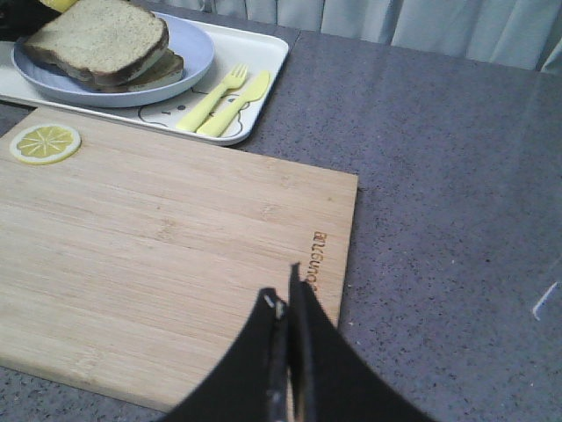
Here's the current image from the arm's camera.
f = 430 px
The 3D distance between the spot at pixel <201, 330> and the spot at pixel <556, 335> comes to 26 centimeters.
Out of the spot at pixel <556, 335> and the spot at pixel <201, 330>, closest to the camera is the spot at pixel <201, 330>.
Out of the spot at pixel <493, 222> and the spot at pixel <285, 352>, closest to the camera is the spot at pixel <285, 352>.
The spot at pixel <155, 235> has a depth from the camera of 34 centimeters.
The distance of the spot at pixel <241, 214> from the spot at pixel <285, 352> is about 27 centimeters.
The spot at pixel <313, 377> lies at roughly 7 centimeters from the camera.
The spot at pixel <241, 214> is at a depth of 36 centimeters.
